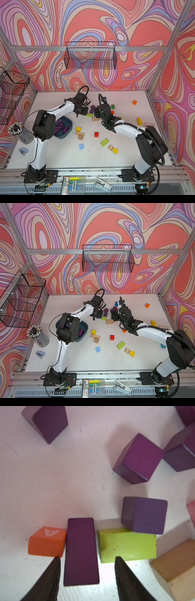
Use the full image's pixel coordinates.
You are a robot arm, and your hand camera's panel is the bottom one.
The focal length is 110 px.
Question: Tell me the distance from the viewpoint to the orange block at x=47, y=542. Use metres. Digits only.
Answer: 0.092

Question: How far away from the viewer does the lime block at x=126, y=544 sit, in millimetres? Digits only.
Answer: 118

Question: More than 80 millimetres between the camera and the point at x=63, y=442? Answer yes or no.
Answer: yes

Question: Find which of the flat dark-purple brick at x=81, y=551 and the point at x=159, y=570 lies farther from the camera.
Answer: point at x=159, y=570

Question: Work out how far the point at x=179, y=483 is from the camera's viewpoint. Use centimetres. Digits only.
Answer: 14.0

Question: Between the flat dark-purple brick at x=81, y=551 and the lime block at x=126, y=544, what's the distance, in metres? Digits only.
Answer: 0.049

